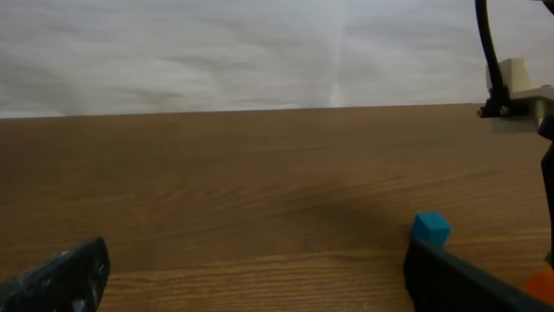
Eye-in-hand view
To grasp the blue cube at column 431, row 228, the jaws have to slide right.
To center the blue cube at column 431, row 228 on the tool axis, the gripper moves 175 millimetres to the right and 148 millimetres down.
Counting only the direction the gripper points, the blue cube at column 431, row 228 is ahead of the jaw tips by 186 millimetres.
